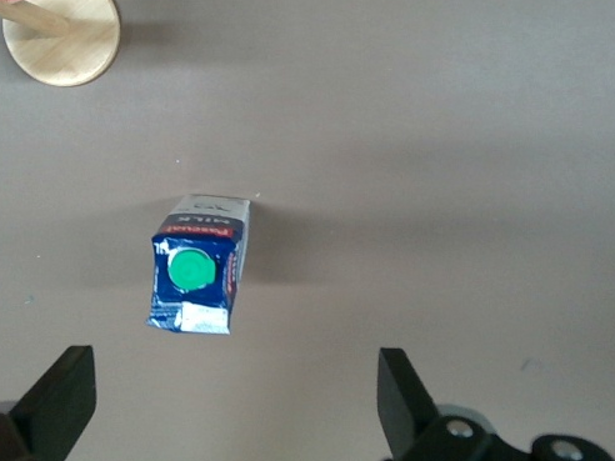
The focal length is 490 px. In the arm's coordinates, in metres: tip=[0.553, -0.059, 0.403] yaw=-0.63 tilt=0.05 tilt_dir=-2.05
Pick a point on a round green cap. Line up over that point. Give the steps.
Round green cap: pixel (191, 269)
Where the gripper would land: (255, 198)
Error right in the picture ~ -0.047 m
Error up in the picture ~ -0.024 m
Picture right, in the arm's axes = (cos(yaw), sin(yaw)) = (cos(-0.63), sin(-0.63)) = (0.808, -0.589)
Picture up, in the arm's axes = (-sin(yaw), cos(yaw)) = (0.589, 0.808)
Move = error right * picture right + error up * picture up = -0.047 * (0.808, -0.589) + (-0.024) * (0.589, 0.808) = (-0.052, 0.008) m
Goal = tip + move = (0.553, -0.059) + (-0.052, 0.008) = (0.501, -0.051) m
Length of the move = sqrt((-0.052)**2 + 0.008**2) = 0.053 m
Already lined up (within 0.02 m)? 0.053 >= 0.02, so no
